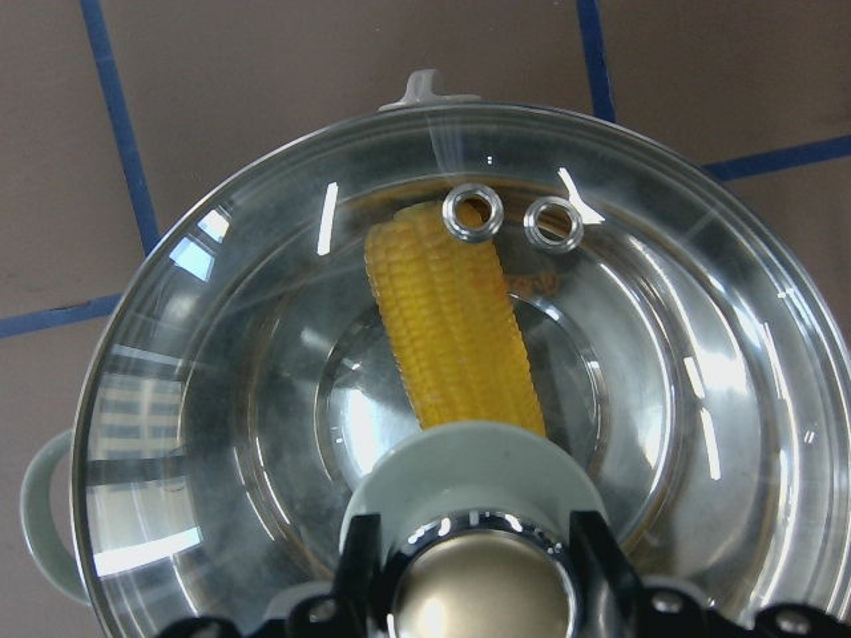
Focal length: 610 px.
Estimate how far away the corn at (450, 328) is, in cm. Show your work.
Real span ~ 4.9 cm
Opposite edges: (391, 346), (512, 310)
Span in the image = sqrt((512 - 391)**2 + (346 - 310)**2) = 126 px
Distance = focal length * real span / span in the image = 610 * 4.9 / 126 = 23.7 cm
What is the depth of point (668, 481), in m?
0.236
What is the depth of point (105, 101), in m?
0.311
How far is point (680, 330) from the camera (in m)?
0.212
